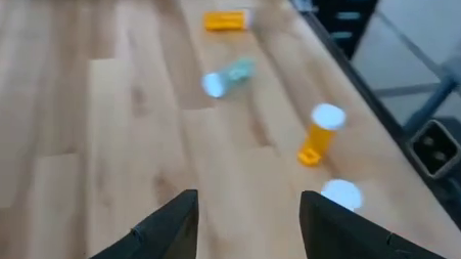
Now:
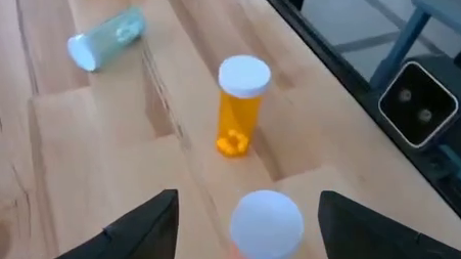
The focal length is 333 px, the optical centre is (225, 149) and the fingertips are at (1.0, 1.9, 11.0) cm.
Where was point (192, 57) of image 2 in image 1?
[281, 96]
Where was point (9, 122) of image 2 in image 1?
[167, 124]
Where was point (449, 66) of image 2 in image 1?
out of view
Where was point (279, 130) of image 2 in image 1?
[338, 152]
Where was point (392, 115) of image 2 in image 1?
[417, 153]
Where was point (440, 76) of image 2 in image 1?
[452, 132]
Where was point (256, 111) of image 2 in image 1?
[329, 139]
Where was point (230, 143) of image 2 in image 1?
[307, 157]
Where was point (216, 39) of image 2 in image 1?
[297, 83]
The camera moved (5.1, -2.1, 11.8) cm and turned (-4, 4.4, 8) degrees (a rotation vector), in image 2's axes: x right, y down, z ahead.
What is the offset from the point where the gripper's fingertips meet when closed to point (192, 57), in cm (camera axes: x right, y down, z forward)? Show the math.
Match in image 1: (281, 96)
Lens distortion: small
With the camera's turn undone = (281, 96) rotated by (4, -4.4, -8) degrees = (246, 67)
Shift in x = 246 - 192 = 54 px
Pixels from centre = 246 - 225 = 21 px
Depth = (focal length × move right - pixels from centre × move ahead) / shift = (333 × 5.1 - 21 × 11.8) / 54 = (1698.3 - 247.8) / 54 = 1450.5 / 54 = 26.9 cm
Right of the camera = (x - centre x) × depth / focal length = (192 - 225) × 26.9 / 333 = -2.7 cm
Down from the camera = (y - centre y) × depth / focal length = (57 - 149) × 26.9 / 333 = -7.4 cm
Offset = (right, down, depth) - fingertips = (-2.7, -7.4, 26.9) - (1.0, 1.9, 11.0) = (-3.7, -9.3, 15.9) cm
If I closed now, would that point be between the fingertips? no
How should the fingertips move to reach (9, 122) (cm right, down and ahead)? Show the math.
Match in image 1: (167, 124)
Lens distortion: small
With the camera's turn undone = (167, 124) rotated by (4, -4.4, -8) degrees = (135, 110)
Shift in x = 135 - 9 = 126 px
Pixels from centre = 135 - 225 = -90 px
Depth = (focal length × move right - pixels from centre × move ahead) / shift = (333 × 5.1 - (-90) × 11.8) / 126 = (1698.3 - (-1062)) / 126 = 2760.3 / 126 = 21.9 cm
Right of the camera ≈ -14.4 cm
Down from the camera ≈ -1.8 cm
Offset = (right, down, depth) - fingertips = (-14.4, -1.8, 21.9) - (1.0, 1.9, 11.0) = (-15.4, -3.7, 10.9) cm
If I closed now, would that point be between the fingertips? no
